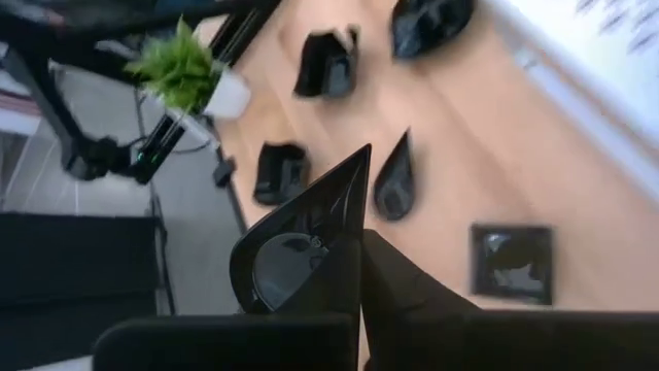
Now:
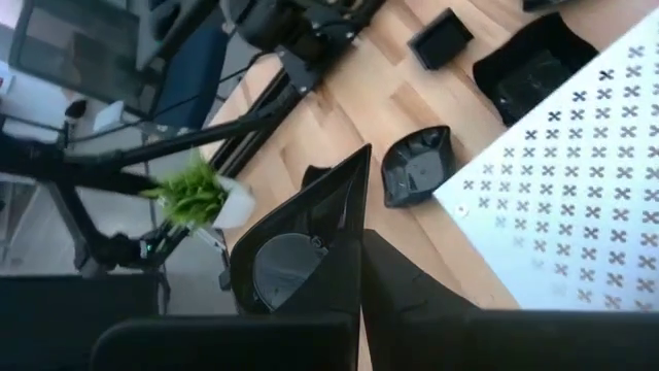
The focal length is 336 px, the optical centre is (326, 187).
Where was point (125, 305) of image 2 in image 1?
[122, 245]
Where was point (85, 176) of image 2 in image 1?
[59, 48]
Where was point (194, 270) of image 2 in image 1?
[190, 213]
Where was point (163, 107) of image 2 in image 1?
hidden
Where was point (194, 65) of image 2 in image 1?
out of view
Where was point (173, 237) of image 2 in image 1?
[163, 143]
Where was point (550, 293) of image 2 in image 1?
[609, 24]
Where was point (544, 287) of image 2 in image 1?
[601, 20]
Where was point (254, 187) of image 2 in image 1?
[251, 80]
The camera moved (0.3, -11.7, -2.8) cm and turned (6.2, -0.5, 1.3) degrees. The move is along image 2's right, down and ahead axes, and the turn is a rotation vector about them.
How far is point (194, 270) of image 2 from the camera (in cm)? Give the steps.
Match in image 1: (190, 213)
Lens distortion: small
Without the rotation = (190, 213) rotated by (-6.2, 0.5, -1.3) degrees = (192, 253)
Disparity in y = 253 − 270 = -17 px
Pixels from centre = 253 − 187 = 66 px
Depth = (focal length × move down − pixels from centre × move ahead) / disparity = (336 × (-11.7) − 66 × (-2.8)) / (-17) = (-3931.2 − (-184.8)) / (-17) = -3746.4 / (-17) = 220.4 cm
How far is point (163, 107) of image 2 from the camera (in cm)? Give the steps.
Match in image 1: hidden, so can't triangulate
Depth ≈ 173.1 cm
